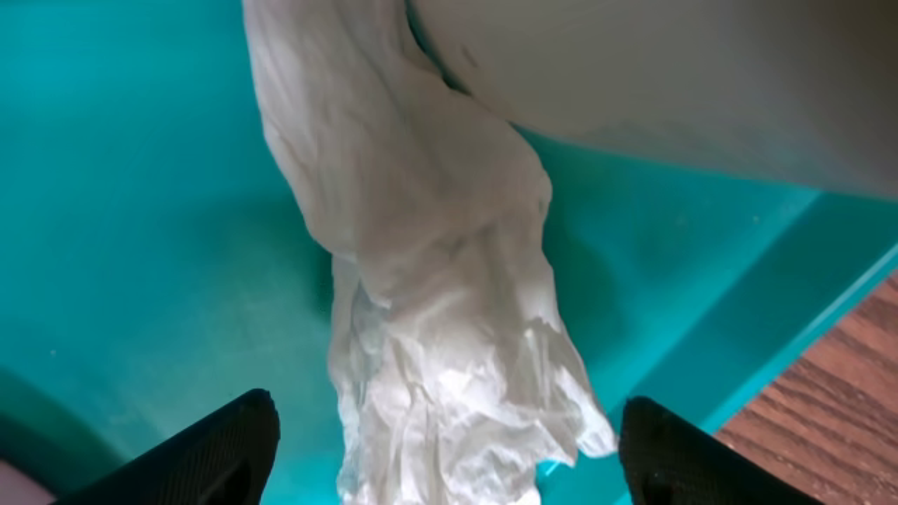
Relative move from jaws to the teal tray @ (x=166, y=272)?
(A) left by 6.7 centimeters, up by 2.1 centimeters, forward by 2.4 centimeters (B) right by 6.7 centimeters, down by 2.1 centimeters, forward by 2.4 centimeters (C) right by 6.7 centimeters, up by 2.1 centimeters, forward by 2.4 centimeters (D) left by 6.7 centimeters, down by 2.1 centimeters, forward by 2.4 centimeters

(A)

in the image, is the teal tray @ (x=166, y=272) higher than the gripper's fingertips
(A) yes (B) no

(A)

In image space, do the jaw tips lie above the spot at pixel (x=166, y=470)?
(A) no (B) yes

(B)

